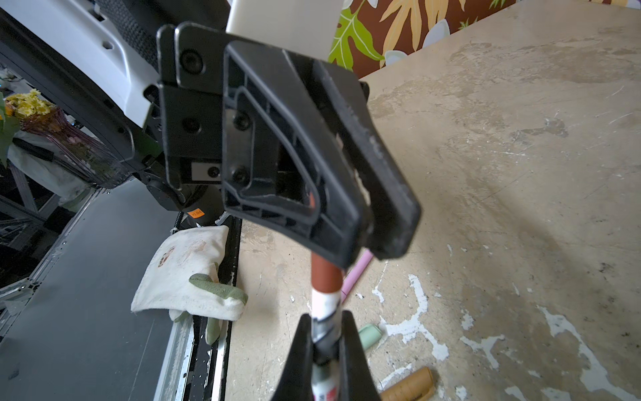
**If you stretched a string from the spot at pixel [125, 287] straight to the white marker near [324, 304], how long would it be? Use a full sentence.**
The direct distance between the spot at pixel [125, 287] and the white marker near [324, 304] works out to 47.6 centimeters.

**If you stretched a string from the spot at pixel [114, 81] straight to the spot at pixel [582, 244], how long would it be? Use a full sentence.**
The direct distance between the spot at pixel [114, 81] and the spot at pixel [582, 244] works out to 41.7 centimeters.

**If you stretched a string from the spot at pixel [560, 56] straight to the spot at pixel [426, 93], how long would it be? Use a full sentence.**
The direct distance between the spot at pixel [560, 56] and the spot at pixel [426, 93] works out to 18.9 centimeters.

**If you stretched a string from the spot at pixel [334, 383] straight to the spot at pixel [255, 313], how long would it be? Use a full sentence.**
The direct distance between the spot at pixel [334, 383] and the spot at pixel [255, 313] works out to 22.6 centimeters.

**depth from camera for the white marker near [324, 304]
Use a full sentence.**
Relative to the camera, the white marker near [324, 304] sits at a depth of 7.4 centimeters.

